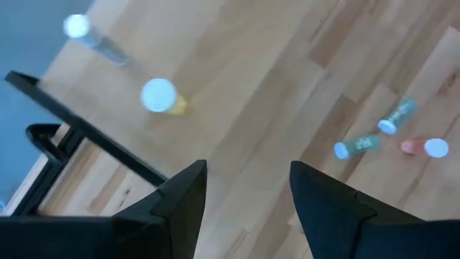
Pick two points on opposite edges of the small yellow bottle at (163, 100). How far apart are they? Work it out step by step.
Physical span ≈ 2.5 cm
Opposite edges: (162, 112), (167, 80)
Span in the image = √((167 - 162)² + (112 - 80)²) = 32 px
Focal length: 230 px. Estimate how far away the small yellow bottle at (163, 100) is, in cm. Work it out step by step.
Depth = focal length × physical span / span in the image = 230 × 2.5 / 32 = 18.0 cm
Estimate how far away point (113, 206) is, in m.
0.389
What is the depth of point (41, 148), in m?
0.352
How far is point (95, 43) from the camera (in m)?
0.184
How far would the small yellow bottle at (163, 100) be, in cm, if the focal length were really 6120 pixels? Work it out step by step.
Depth = focal length × physical span / span in the image = 6120 × 2.5 / 32 = 478.1 cm
